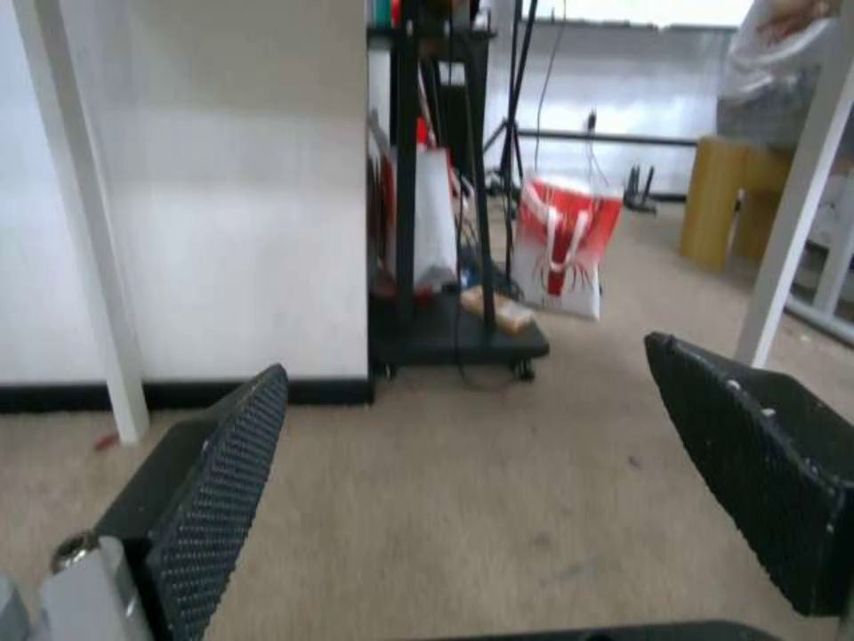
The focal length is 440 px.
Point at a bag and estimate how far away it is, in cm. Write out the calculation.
Location: (565, 228)
Edge pixels: (516, 236), (602, 253)
Span in the image = sqrt((602 - 516)^2 + (253 - 236)^2) = 88 px
Physical span ≈ 25.6 cm
Depth = focal length * physical span / span in the image = 440 * 25.6 / 88 = 128.0 cm
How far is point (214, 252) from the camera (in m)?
0.786
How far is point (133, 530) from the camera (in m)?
0.065
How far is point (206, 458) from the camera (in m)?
0.079
